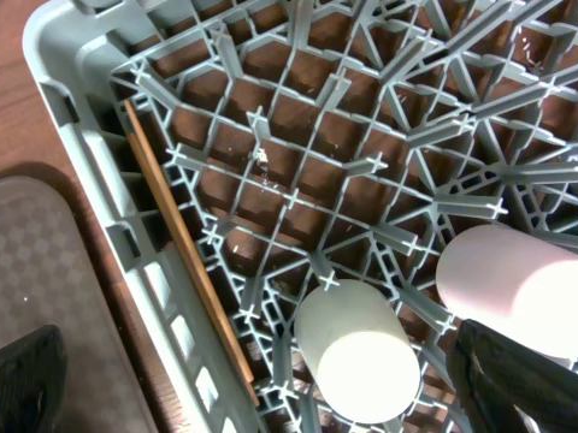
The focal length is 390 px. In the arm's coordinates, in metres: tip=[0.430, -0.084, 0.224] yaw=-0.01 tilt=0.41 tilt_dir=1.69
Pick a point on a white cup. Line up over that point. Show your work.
White cup: pixel (360, 360)
Spot straight below the gripper: (268, 252)
Offset right in the picture ≈ 0.053 m
Offset up in the picture ≈ -0.049 m
Picture right, in the arm's axes = (cos(yaw), sin(yaw)) = (cos(-0.01), sin(-0.01)) = (1.000, -0.010)
Picture up, in the arm's axes = (-sin(yaw), cos(yaw)) = (0.010, 1.000)
Move = offset right * picture right + offset up * picture up = 0.053 * (1.000, -0.010) + (-0.049) * (0.010, 1.000) = (0.053, -0.050) m
Target = tip + move = (0.430, -0.084) + (0.053, -0.050) = (0.483, -0.134) m
Distance to move = sqrt(0.053^2 + (-0.050)^2) = 0.073 m
Already lined up (within 0.02 m)? 0.073 >= 0.02, so no
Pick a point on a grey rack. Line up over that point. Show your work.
Grey rack: pixel (532, 176)
Spot straight below the gripper: (268, 252)
Offset right in the picture ≈ 0.185 m
Offset up in the picture ≈ 0.060 m
Picture right, in the arm's axes = (cos(yaw), sin(yaw)) = (cos(-0.01), sin(-0.01)) = (1.000, -0.010)
Picture up, in the arm's axes = (-sin(yaw), cos(yaw)) = (0.010, 1.000)
Move = offset right * picture right + offset up * picture up = 0.185 * (1.000, -0.010) + 0.060 * (0.010, 1.000) = (0.186, 0.058) m
Target = tip + move = (0.430, -0.084) + (0.186, 0.058) = (0.616, -0.026) m
Distance to move = sqrt(0.186^2 + 0.058^2) = 0.195 m
Already lined up (within 0.02 m)? 0.195 >= 0.02, so no
